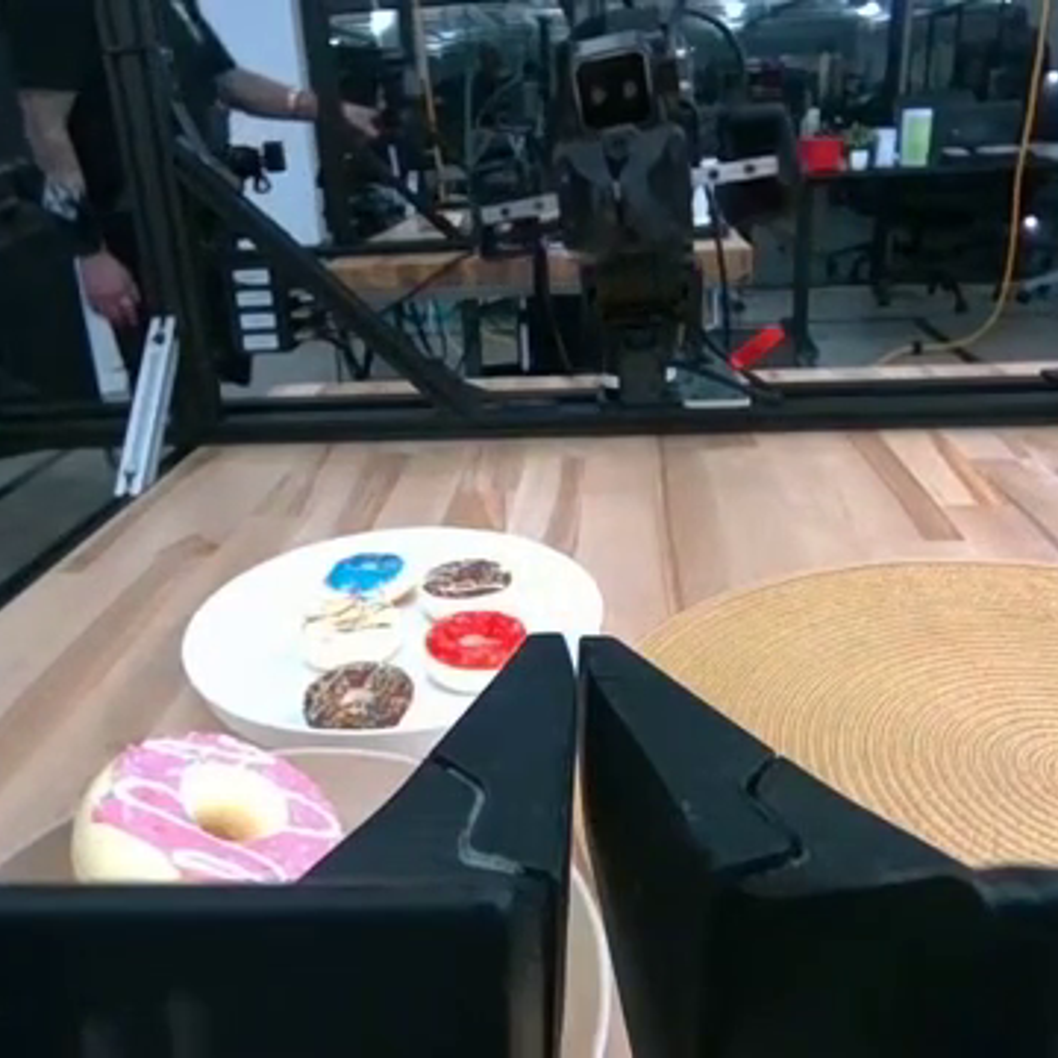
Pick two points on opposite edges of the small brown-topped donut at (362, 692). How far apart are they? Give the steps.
True size ≈ 4.4 cm
Opposite edges: (307, 695), (412, 695)
Size in the image = 412 − 307 = 105 px
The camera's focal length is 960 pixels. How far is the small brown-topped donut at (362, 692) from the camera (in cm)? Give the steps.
Distance from the camera = focal length × true size ÷ size in the image = 960 × 4.4 ÷ 105 = 40.2 cm
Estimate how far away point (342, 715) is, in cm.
38.5
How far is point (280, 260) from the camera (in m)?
0.74
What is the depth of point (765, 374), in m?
0.80
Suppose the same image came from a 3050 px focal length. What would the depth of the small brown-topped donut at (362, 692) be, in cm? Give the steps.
Distance from the camera = focal length × true size ÷ size in the image = 3050 × 4.4 ÷ 105 = 127.8 cm
